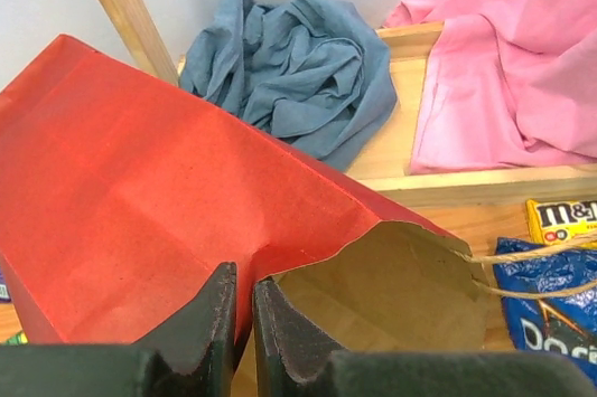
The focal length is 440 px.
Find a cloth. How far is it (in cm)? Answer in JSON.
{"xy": [297, 68], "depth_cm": 50.2}
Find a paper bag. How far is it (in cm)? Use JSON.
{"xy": [110, 186], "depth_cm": 21.7}
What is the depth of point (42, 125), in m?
0.262
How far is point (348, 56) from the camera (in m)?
0.471
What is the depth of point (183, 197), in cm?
20.0
